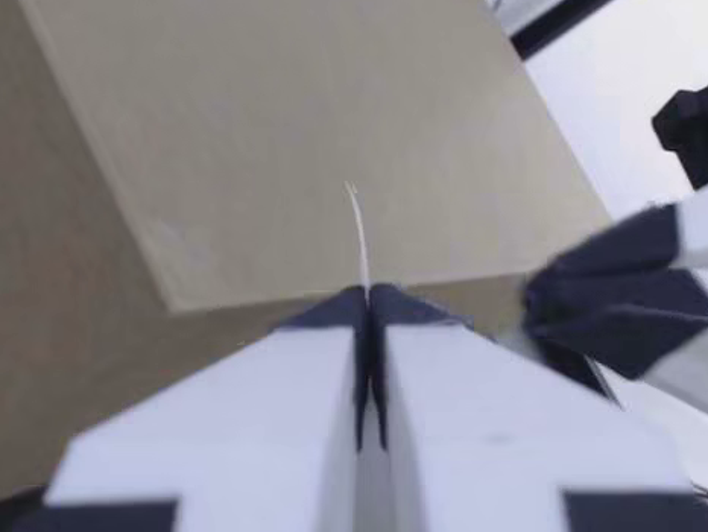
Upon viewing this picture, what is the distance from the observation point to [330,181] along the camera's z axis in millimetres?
274

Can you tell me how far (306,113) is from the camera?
0.286 m

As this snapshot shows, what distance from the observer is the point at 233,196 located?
229 millimetres

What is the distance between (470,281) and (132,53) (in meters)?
0.144

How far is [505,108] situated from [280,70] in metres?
0.207

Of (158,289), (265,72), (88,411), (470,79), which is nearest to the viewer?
(158,289)

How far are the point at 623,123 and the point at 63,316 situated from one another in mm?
596

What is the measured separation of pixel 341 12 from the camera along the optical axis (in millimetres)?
356

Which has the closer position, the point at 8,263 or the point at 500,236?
the point at 8,263

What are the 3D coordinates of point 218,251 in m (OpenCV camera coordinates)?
(-0.030, -0.003, 0.212)

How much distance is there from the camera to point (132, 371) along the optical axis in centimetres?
21.5

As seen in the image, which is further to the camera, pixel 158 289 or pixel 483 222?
pixel 483 222

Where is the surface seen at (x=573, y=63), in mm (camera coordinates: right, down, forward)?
(164, -152, 719)

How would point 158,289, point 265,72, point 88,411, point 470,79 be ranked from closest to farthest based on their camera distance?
point 158,289 < point 88,411 < point 265,72 < point 470,79

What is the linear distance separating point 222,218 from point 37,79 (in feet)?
0.160

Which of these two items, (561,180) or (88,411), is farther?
(561,180)

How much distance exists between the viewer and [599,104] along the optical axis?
0.725 m

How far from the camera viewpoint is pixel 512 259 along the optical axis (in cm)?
36.0

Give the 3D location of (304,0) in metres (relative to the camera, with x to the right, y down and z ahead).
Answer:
(-0.017, -0.091, 0.333)

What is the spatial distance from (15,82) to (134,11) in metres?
0.044

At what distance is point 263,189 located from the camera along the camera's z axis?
0.794 ft

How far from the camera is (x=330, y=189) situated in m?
0.271

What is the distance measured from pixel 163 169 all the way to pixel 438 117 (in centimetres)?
18.9
